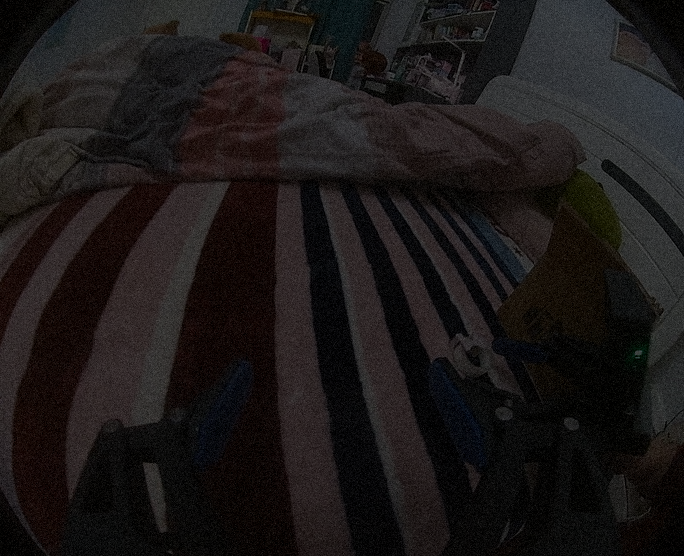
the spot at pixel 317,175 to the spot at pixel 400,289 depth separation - 4 inches
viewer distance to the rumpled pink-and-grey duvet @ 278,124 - 13 inches
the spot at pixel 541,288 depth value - 9 inches
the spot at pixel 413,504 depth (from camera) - 5 inches
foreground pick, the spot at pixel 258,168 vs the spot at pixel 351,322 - The spot at pixel 351,322
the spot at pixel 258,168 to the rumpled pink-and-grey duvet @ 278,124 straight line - 3 inches
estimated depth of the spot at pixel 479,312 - 11 inches
